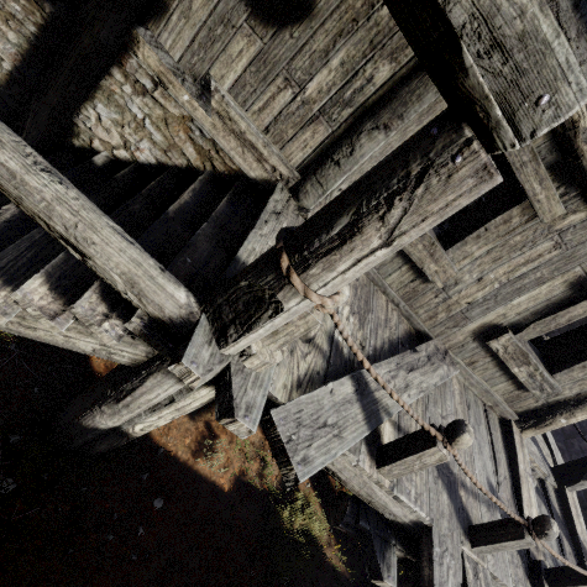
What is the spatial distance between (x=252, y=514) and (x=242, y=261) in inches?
142

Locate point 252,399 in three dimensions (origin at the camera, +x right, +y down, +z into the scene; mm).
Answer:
(-269, 686, 2531)

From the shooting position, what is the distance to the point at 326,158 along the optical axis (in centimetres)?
392

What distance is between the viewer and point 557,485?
22.9ft

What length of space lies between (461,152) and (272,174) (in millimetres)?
2585

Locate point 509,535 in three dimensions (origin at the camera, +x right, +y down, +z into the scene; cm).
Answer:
(195, 219, 366)

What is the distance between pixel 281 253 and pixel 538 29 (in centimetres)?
135

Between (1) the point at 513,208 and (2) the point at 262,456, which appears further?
(2) the point at 262,456

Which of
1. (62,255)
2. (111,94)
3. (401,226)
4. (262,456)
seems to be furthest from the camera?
(262,456)

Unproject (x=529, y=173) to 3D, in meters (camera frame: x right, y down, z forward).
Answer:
(2.21, -1.13, 3.84)

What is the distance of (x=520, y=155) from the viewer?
12.4 ft

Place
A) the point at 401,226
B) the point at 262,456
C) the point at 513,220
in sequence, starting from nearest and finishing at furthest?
the point at 401,226 → the point at 513,220 → the point at 262,456

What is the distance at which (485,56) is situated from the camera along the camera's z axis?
148cm

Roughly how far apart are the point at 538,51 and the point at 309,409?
232cm

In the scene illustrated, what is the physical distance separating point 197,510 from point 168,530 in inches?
15.6

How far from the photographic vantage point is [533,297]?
15.4 feet

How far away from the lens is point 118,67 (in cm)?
370

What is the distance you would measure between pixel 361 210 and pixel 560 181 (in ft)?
10.1

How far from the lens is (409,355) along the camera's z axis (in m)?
4.40

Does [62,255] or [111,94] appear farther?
[111,94]

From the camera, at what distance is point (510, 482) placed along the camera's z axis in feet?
17.4

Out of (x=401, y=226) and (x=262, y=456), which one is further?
(x=262, y=456)

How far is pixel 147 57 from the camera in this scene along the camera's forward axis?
3.59 metres
